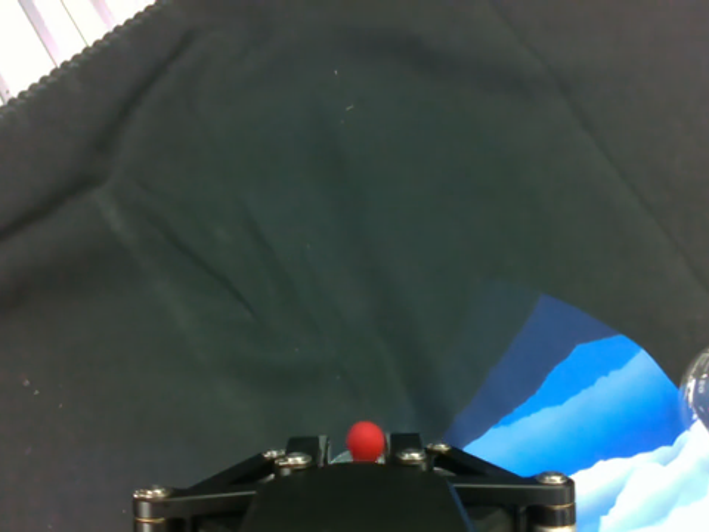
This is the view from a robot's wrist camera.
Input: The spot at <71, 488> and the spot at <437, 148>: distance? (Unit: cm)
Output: 29.3
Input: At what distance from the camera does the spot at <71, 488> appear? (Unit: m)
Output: 0.373
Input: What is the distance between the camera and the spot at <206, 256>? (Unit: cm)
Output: 40.3
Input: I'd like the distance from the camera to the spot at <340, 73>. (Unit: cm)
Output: 43.2
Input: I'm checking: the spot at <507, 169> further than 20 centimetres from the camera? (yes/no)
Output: Yes
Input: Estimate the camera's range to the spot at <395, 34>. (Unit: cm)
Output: 43.8
